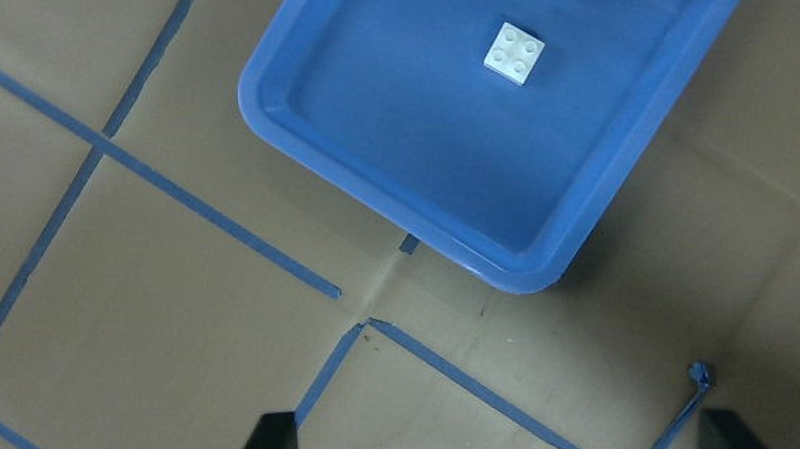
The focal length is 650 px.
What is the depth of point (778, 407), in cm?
48.3
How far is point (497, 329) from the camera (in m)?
0.491
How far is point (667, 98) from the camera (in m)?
0.446
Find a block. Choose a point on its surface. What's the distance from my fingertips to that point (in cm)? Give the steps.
Where the fingertips would meet: pixel (500, 417), depth ≈ 16.0 cm
Block: pixel (513, 53), depth ≈ 47.2 cm
Ahead = object depth - fingertip depth = 47.2 - 16.0 = 31.2 cm
Right of the fingertips ≈ 3.2 cm
Down from the fingertips ≈ -14.9 cm
Straight-line distance = √(ahead² + right² + down²) = √(31.2² + 3.2² + (-14.9)²) = 34.7 cm
